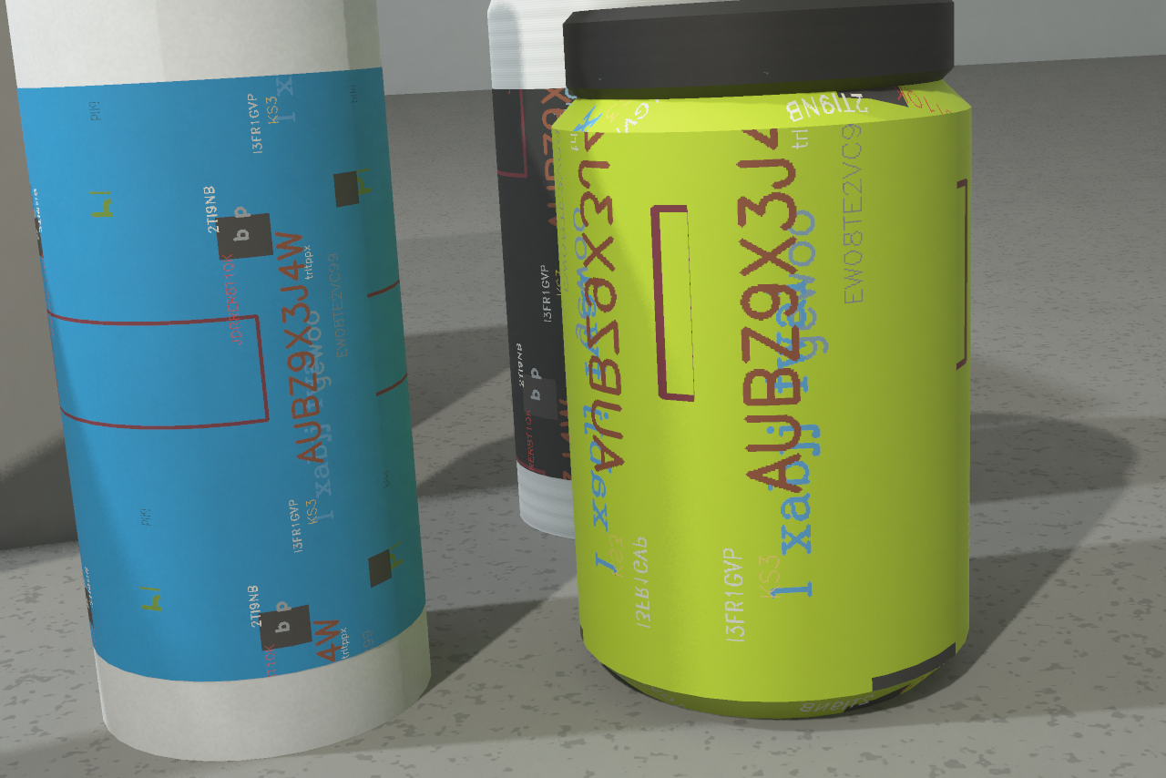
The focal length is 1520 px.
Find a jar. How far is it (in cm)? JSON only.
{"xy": [767, 348], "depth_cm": 24.8}
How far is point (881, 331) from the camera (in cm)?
25.0
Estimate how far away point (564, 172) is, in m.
0.266
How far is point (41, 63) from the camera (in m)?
0.245
